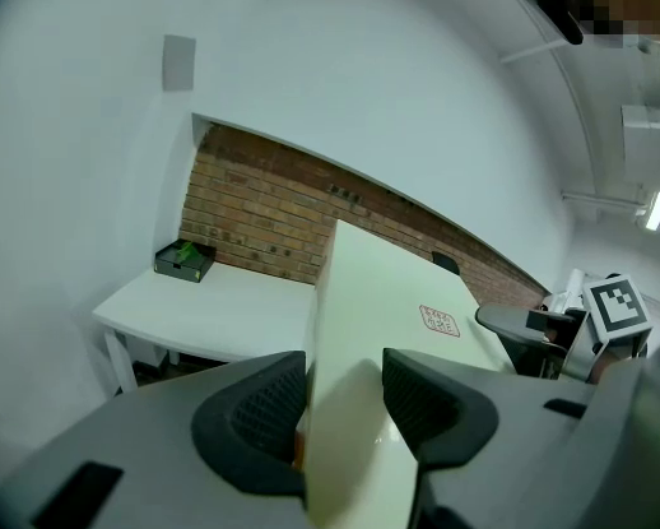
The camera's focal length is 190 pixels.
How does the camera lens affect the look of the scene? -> The wide-angle view makes straight edges look curved.
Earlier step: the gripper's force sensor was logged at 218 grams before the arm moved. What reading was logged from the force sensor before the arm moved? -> The force sensor reading was 218 grams.
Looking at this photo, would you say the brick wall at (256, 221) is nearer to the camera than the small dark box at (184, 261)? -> Nope.
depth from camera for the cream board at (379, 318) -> It's 12.8 centimeters away.
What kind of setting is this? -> An indoor room with white walls
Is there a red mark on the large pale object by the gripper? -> Yes, there is a red mark on it.
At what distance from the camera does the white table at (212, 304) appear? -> The depth is 70.0 centimeters.
